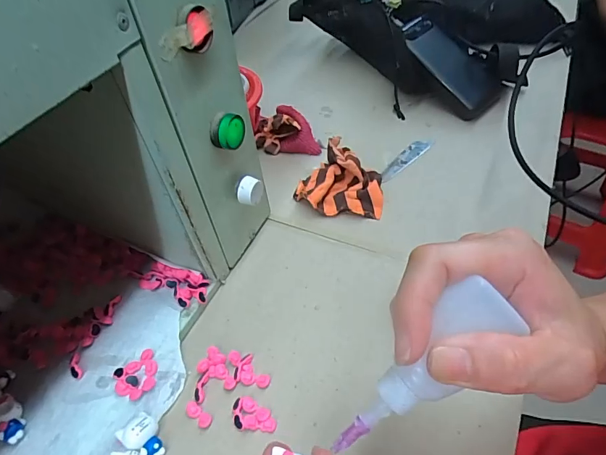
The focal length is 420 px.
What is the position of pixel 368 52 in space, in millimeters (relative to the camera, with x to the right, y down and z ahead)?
(102, -271, 645)

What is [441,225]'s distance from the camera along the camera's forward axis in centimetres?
44.0

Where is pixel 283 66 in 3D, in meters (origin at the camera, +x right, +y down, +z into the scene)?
(-0.035, -0.286, 0.739)

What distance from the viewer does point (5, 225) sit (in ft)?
1.457

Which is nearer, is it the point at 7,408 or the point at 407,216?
the point at 7,408

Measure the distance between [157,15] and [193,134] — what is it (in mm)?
84

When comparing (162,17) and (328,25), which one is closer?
(162,17)

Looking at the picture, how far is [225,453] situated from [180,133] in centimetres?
23.4

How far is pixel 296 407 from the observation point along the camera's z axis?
322mm

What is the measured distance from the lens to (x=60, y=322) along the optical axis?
1.193ft

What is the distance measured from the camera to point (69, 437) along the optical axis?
0.306 metres

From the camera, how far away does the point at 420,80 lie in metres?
0.563

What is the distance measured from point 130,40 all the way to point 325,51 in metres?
0.546

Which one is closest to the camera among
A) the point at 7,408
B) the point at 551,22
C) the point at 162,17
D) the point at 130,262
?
the point at 162,17

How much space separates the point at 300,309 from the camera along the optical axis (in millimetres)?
383

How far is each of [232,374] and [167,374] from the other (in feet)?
0.175

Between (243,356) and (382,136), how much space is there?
0.344 meters

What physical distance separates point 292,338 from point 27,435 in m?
0.210

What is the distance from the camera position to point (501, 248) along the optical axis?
169 mm

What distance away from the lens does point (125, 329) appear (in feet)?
1.178

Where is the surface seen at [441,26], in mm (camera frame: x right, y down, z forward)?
(198, -286, 593)

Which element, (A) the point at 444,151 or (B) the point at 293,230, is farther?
(A) the point at 444,151

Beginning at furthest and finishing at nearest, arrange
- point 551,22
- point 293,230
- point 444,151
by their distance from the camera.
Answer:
1. point 551,22
2. point 444,151
3. point 293,230
